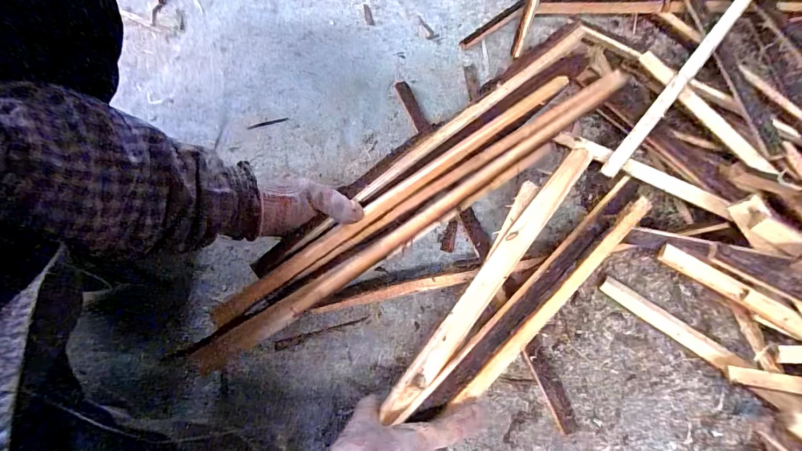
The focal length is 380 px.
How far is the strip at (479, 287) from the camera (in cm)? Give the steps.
Endpoints: (580, 148), (388, 417)
True size ≈ 34.0 cm
Size in pixels = √((580 − 388)² + (417 − 148)²) = 330 px
Depth = focal length × true size ÷ size in pixels = 380 × 34.0 ÷ 330 = 39.2 cm
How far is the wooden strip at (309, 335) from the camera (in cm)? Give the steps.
Endpoints: (273, 346), (369, 318)
True size ≈ 11.6 cm
Size in pixels = √((369 − 273)² + (346 − 318)²) = 100 px
Depth = focal length × true size ÷ size in pixels = 380 × 11.6 ÷ 100 = 44.1 cm
